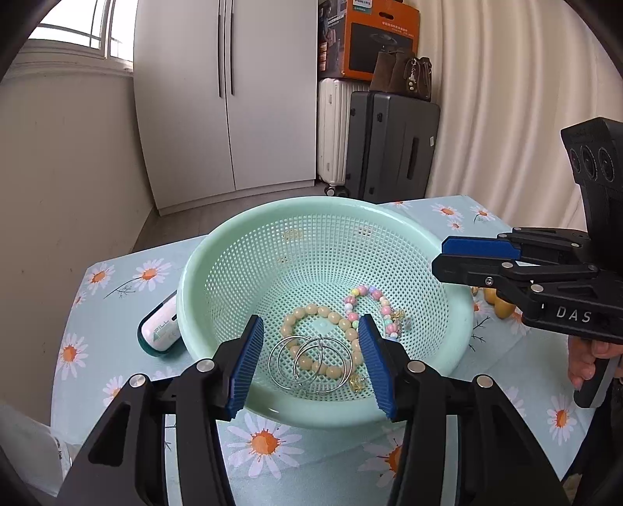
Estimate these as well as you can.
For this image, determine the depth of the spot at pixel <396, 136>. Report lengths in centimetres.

89.2

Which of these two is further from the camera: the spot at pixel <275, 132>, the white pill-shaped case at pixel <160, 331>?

spot at pixel <275, 132>

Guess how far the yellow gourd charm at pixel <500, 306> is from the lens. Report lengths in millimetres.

206

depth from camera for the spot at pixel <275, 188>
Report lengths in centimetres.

141.7

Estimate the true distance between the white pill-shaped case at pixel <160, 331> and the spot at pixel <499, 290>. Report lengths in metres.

0.243

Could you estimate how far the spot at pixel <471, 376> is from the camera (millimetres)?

168

